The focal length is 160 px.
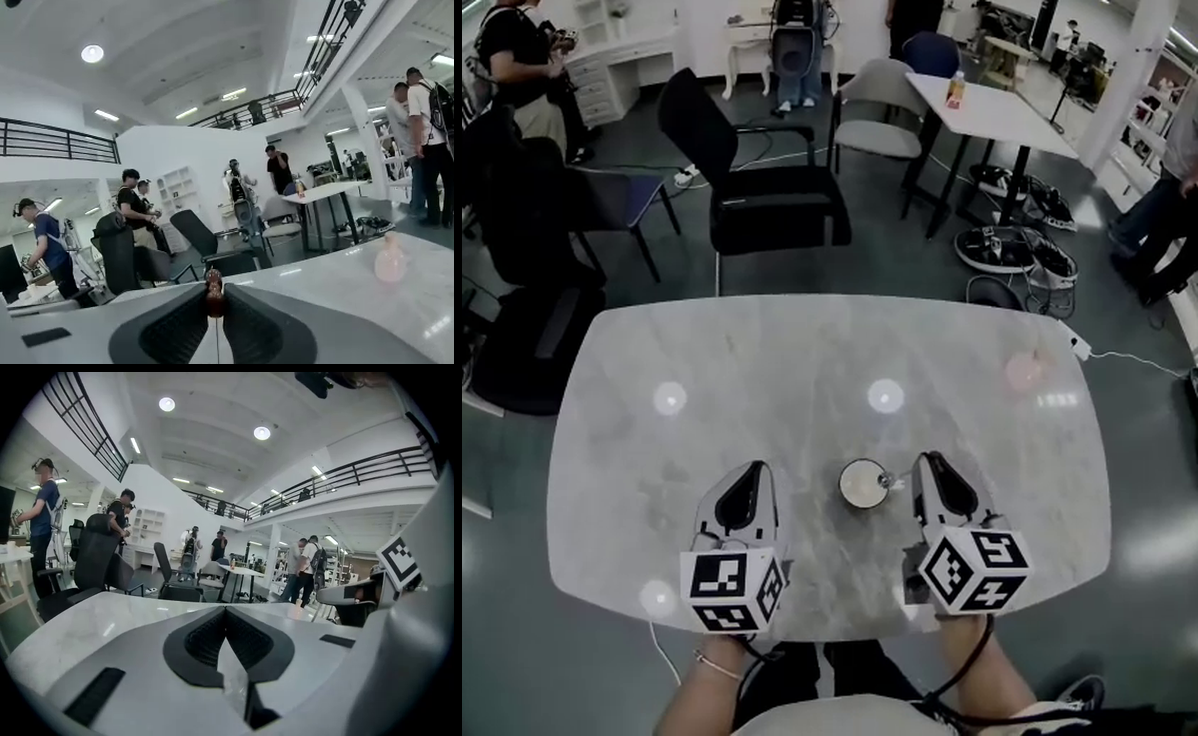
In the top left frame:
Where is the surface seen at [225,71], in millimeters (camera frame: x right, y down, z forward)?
(-42, -4454, 5926)

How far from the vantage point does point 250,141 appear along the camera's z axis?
3579 millimetres

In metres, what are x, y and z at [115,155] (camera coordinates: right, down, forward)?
(-3.231, -0.871, 4.091)

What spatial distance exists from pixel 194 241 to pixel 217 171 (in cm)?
267.6

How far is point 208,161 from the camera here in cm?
362.5

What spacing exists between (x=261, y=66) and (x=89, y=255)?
8.079 metres

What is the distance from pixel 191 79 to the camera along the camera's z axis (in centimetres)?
593.8

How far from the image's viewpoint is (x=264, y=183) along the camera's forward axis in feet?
11.401

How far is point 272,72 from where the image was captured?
5977 millimetres

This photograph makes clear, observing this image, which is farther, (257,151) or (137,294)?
(257,151)

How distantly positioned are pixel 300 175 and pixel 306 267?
5.586 m

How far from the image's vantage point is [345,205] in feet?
4.372

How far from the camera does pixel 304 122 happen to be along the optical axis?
4671 mm

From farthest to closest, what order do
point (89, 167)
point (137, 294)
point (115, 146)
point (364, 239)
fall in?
point (115, 146), point (89, 167), point (364, 239), point (137, 294)

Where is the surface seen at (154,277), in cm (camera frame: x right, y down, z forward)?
(-60.6, 78.2, 108.7)

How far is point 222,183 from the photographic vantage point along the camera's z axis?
3.573 metres

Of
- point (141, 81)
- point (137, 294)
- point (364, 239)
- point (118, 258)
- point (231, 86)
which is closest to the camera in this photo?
point (137, 294)

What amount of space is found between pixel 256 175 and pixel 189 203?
1.677m

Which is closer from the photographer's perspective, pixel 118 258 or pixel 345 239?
pixel 118 258

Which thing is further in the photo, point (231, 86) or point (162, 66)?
point (231, 86)

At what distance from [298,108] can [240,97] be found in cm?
382.0

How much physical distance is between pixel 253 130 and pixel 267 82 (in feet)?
12.700

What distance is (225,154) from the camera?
3599mm
